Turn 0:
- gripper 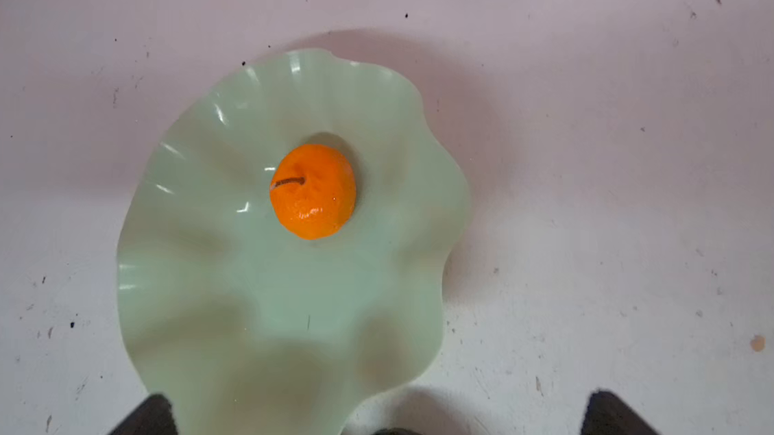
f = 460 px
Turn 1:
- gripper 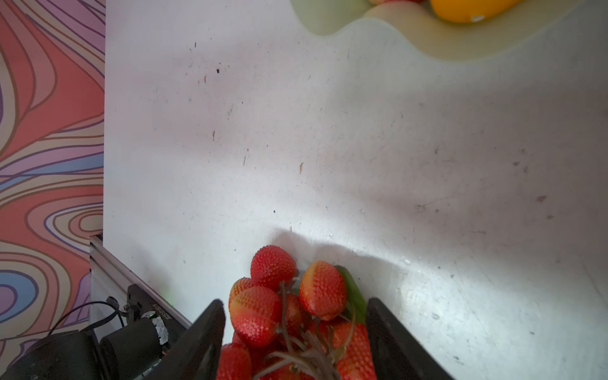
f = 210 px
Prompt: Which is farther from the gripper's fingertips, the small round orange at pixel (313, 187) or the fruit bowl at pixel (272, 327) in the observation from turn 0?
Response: the fruit bowl

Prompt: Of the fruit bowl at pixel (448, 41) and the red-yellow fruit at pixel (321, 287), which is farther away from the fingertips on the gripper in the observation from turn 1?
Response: the fruit bowl

